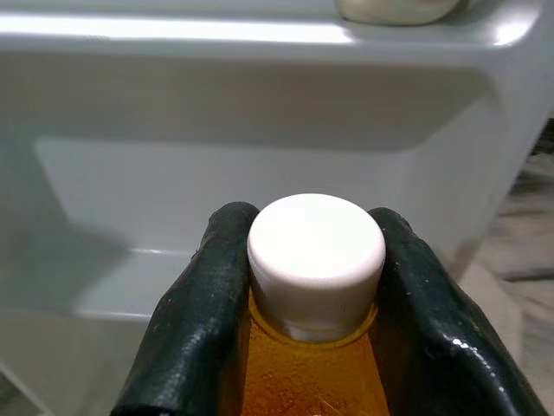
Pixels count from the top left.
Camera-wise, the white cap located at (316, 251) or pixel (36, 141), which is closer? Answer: Between the white cap located at (316, 251) and pixel (36, 141), the one more in the foreground is the white cap located at (316, 251).
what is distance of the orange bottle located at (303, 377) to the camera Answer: In this image, the depth of the orange bottle located at (303, 377) is roughly 79 millimetres.
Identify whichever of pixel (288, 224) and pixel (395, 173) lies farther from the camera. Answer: Seen from the camera, of pixel (288, 224) and pixel (395, 173) the further one is pixel (395, 173).
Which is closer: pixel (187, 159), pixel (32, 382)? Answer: Of pixel (187, 159) and pixel (32, 382), the one in front from the camera's view is pixel (187, 159).
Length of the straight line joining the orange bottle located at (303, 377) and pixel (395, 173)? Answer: Straight-line distance, the orange bottle located at (303, 377) to pixel (395, 173): 156 millimetres.
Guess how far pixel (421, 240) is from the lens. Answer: Pixel (421, 240) appears at a camera distance of 77 millimetres.
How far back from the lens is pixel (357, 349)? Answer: Pixel (357, 349) is at a depth of 76 millimetres.
